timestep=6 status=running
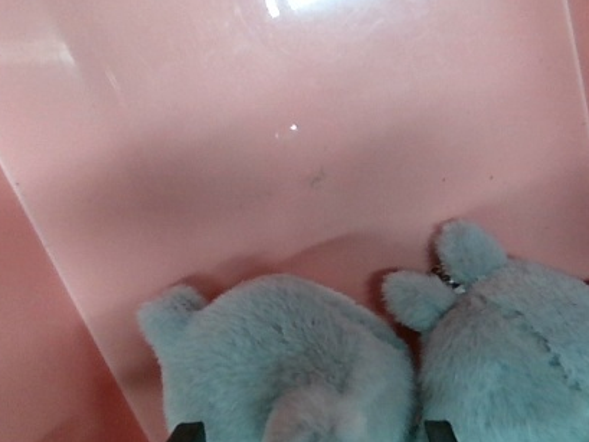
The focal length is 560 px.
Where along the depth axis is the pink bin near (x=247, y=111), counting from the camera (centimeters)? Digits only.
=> 21.1
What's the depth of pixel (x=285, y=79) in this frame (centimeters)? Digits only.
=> 20.6
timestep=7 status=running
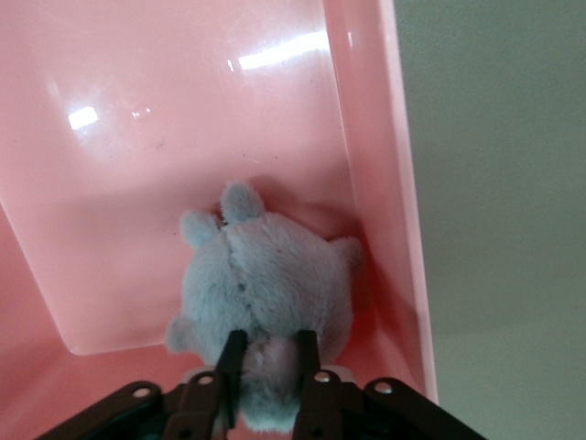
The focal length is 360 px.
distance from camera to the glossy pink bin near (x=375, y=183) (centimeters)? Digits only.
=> 15.7
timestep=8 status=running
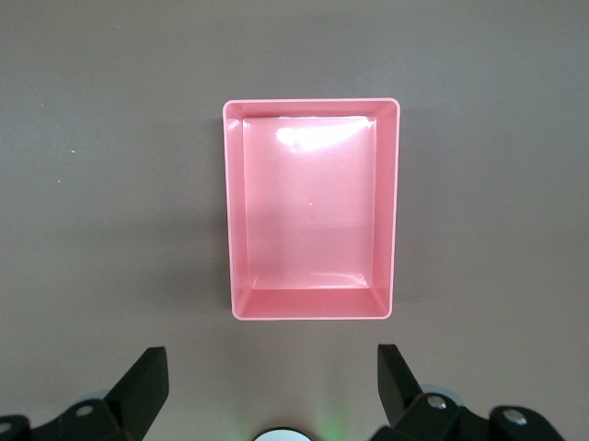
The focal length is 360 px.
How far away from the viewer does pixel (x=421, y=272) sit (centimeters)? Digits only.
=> 62.3
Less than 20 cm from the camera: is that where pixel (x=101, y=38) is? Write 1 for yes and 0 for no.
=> 0
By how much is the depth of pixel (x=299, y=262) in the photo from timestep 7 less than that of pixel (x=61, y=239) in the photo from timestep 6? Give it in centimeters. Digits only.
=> 7.5
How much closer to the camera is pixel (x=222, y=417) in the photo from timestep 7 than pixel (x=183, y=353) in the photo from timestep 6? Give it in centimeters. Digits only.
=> 7.9
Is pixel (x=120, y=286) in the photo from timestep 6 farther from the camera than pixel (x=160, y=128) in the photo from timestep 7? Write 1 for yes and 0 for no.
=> 1
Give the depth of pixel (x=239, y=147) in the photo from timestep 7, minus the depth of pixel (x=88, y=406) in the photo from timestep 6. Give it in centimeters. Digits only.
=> -3.1
